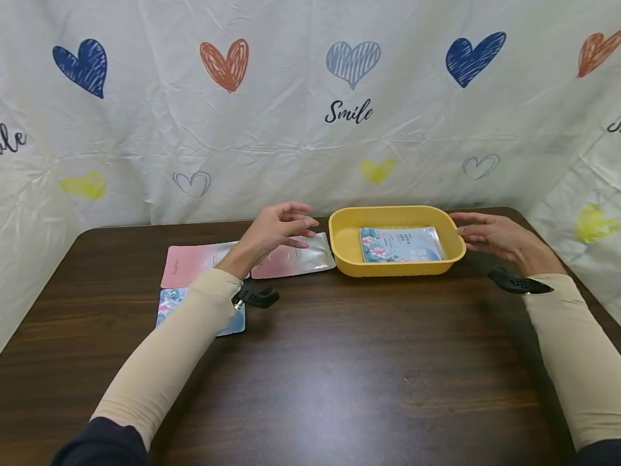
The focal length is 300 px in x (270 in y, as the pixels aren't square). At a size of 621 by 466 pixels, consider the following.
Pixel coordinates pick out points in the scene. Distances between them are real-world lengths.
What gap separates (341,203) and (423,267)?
0.26 metres

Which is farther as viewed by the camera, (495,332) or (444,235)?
(444,235)

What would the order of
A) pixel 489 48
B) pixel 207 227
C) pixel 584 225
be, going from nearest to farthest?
pixel 489 48 < pixel 584 225 < pixel 207 227

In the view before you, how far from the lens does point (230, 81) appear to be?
18.65 inches

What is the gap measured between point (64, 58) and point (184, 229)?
0.39 meters

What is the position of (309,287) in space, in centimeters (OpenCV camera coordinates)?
(-0.2, 11.6, 58.1)

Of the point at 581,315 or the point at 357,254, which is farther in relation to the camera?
the point at 357,254

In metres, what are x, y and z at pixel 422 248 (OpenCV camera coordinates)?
(0.227, 0.035, 0.613)

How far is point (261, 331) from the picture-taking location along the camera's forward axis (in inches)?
19.75

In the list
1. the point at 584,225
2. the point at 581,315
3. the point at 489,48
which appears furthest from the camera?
the point at 584,225

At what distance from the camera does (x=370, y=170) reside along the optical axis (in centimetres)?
63.9

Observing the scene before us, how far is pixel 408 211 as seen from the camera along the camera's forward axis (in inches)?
26.33

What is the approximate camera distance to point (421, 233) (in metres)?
0.65

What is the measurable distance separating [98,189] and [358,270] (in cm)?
57.3

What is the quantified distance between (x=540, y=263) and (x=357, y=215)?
13.61 inches

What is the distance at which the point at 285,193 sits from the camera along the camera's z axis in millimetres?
663

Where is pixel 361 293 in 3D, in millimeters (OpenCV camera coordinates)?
(95, 126, 569)

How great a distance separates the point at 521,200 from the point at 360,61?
585 mm

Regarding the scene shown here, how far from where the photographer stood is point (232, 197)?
0.66 metres

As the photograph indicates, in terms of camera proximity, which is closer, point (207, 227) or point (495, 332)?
point (495, 332)

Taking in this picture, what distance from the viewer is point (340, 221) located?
0.68m

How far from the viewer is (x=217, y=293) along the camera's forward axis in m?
0.41

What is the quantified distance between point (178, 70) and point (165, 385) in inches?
19.20
